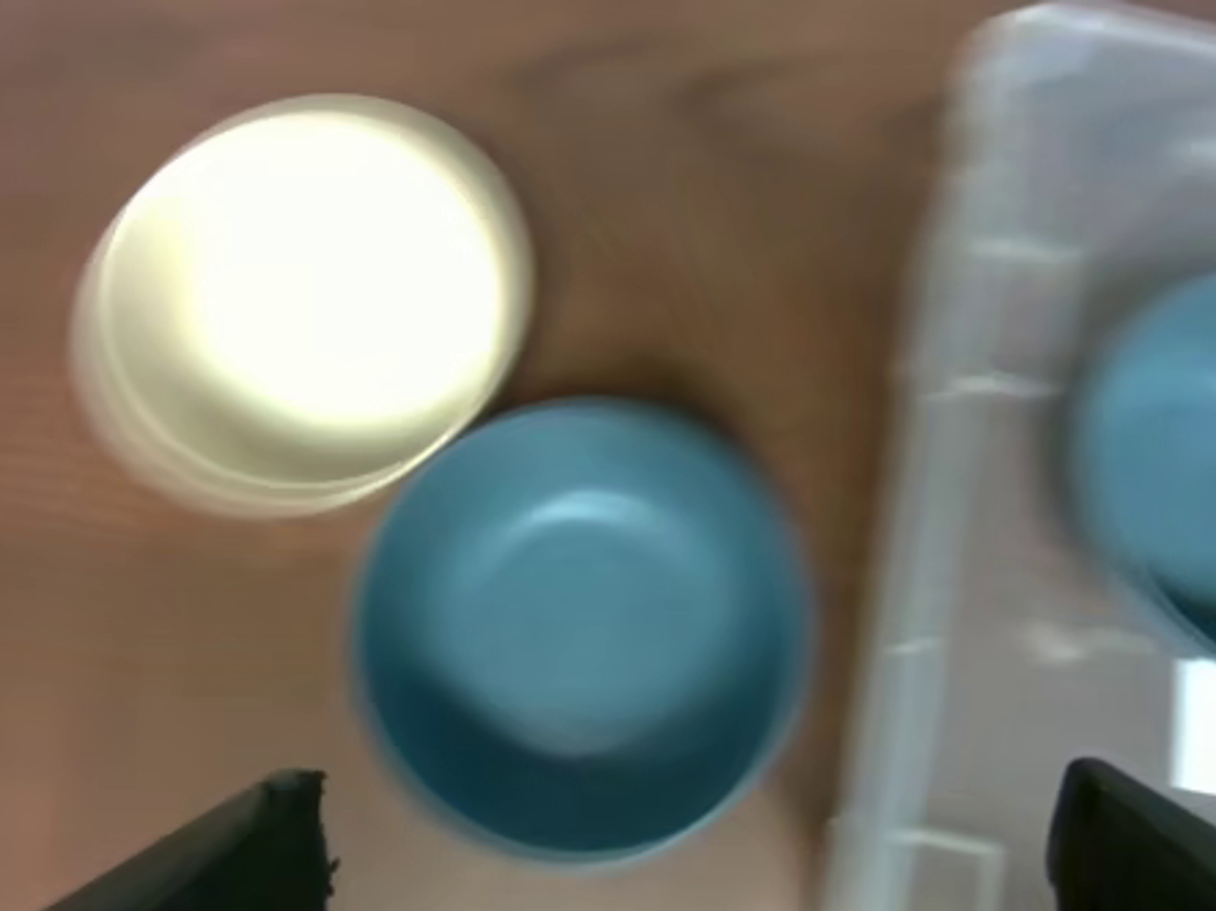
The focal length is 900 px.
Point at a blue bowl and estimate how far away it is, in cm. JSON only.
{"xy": [583, 643], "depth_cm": 38.8}
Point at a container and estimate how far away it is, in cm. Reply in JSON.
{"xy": [1192, 149], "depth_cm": 33.3}
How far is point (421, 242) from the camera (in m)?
0.42
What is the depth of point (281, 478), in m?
0.35
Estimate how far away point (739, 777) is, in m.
0.33
